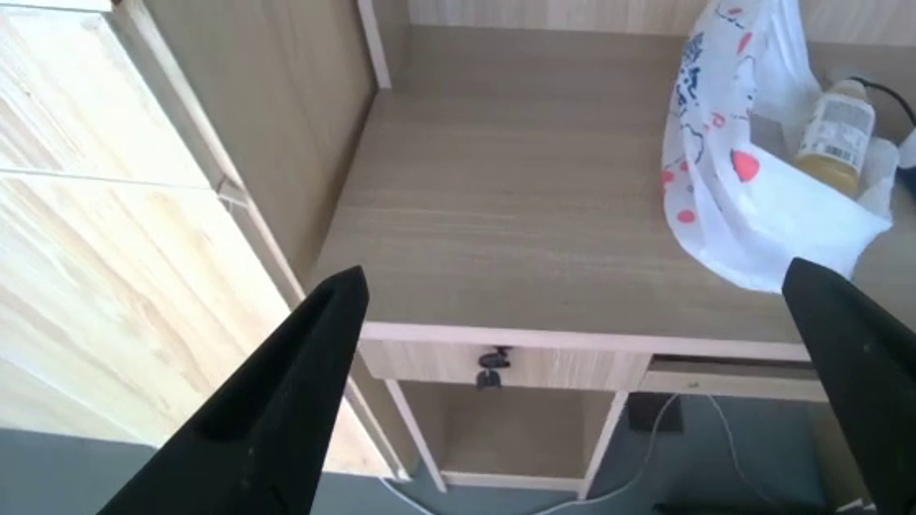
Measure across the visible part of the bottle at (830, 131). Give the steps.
Physical size ≈ 5.8 cm
Opposite edges: (808, 124), (867, 143)
Size in the image = sqrt((867 - 808)^2 + (143 - 124)^2) = 62 px
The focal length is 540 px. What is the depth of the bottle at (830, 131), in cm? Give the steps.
Distance = focal length * physical size / size in the image = 540 * 5.8 / 62 = 50.5 cm
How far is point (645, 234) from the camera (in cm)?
53.2
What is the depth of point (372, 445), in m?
0.877
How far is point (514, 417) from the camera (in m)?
1.062
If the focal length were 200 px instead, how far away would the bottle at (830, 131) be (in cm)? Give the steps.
Distance = focal length * physical size / size in the image = 200 * 5.8 / 62 = 18.7 cm
